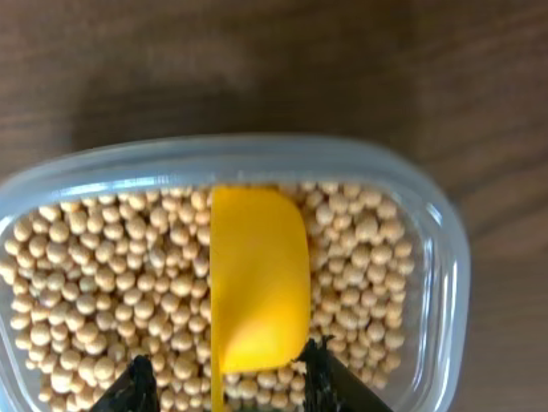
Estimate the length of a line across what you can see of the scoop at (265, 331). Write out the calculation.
Physical size ≈ 3.0 cm
Edges: (212, 332), (307, 331)
Apparent size = √((307 − 212)² + (332 − 331)²) = 95 px
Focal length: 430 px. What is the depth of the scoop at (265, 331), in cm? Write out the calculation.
Depth = focal length × physical size ÷ apparent size = 430 × 3.0 ÷ 95 = 13.6 cm
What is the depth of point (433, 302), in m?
0.135
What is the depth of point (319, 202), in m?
0.139
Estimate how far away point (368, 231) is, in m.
0.138
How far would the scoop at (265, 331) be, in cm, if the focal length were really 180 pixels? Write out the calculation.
Depth = focal length × physical size ÷ apparent size = 180 × 3.0 ÷ 95 = 5.7 cm
